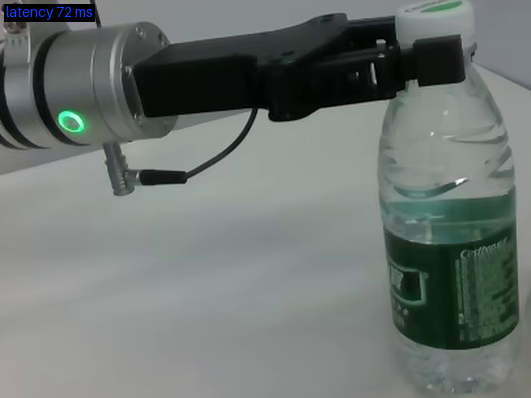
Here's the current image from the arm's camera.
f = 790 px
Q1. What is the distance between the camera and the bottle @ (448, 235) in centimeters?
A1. 33.0 centimetres.

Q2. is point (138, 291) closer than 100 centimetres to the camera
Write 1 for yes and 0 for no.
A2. 1

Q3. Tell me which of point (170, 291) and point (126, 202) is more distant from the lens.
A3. Point (126, 202).

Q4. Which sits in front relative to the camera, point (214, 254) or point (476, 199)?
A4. Point (476, 199).

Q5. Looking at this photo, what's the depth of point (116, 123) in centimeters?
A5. 35.6 centimetres.

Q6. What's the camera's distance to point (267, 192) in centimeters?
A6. 61.4 centimetres.

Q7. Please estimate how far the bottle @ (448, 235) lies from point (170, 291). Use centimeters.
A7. 23.3 centimetres.

